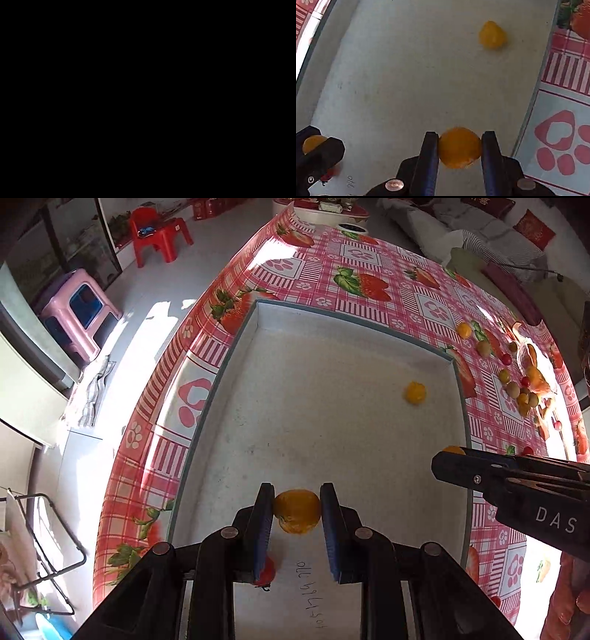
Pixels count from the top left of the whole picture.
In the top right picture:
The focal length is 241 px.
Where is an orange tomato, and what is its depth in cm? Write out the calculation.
Pixel: (459, 147)
Edges: (459, 127), (459, 168)
Size in pixels = 168 − 127 = 41 px
True size ≈ 2.0 cm
Depth = focal length × true size / size in pixels = 241 × 2.0 / 41 = 11.8 cm
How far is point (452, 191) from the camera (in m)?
0.162
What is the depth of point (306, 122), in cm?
21.9
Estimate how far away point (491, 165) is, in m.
0.090
